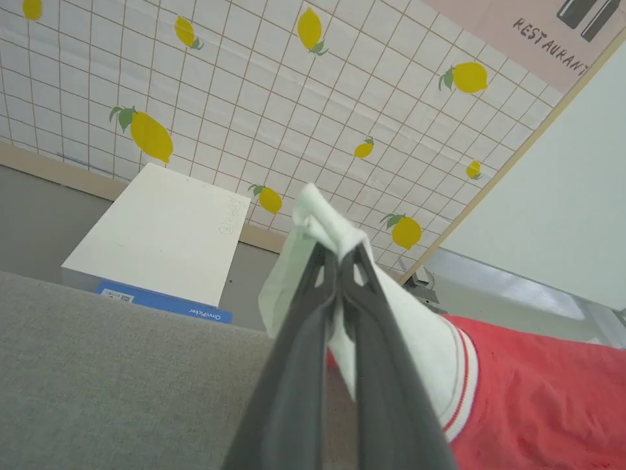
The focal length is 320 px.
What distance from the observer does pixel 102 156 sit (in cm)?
66.3

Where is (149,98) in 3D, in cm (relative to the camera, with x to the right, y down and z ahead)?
(-29.9, -24.8, 58.1)

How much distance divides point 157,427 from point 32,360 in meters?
0.083

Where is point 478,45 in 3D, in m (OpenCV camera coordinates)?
(0.276, -0.318, 0.511)

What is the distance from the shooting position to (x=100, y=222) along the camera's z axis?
531mm

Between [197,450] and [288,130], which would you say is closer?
[197,450]

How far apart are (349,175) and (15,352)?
58.6cm

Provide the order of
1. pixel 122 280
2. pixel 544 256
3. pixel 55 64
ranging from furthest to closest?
1. pixel 544 256
2. pixel 55 64
3. pixel 122 280

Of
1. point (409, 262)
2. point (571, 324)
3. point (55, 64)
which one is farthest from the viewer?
point (571, 324)

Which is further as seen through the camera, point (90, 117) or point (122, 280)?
point (90, 117)

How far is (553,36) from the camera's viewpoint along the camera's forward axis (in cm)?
49.8

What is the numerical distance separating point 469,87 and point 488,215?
0.546 m

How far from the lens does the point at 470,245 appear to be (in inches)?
42.22

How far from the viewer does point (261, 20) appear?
0.496 metres

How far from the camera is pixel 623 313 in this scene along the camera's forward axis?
51.86 inches

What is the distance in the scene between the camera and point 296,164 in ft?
2.186

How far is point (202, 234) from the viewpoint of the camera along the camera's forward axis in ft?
1.973

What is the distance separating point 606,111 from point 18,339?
3.784 ft

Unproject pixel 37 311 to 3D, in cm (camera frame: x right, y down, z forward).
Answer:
(-18.0, 5.0, 21.2)

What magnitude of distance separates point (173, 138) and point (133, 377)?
1.766ft

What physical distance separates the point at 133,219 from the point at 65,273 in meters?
0.137

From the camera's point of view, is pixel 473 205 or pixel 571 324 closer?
pixel 473 205

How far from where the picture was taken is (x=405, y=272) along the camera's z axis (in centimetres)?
87.9
